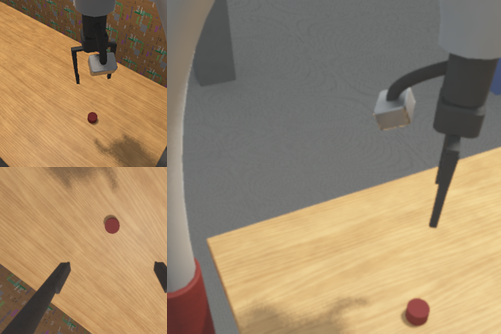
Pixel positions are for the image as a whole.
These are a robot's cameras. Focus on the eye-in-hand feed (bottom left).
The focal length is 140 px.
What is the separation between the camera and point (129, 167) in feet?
0.905

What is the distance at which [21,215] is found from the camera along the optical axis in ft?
1.224

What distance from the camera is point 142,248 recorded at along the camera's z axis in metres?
0.328

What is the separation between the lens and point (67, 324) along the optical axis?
0.712 meters

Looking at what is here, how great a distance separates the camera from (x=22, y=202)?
1.185ft

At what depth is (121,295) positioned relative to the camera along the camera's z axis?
0.394 metres

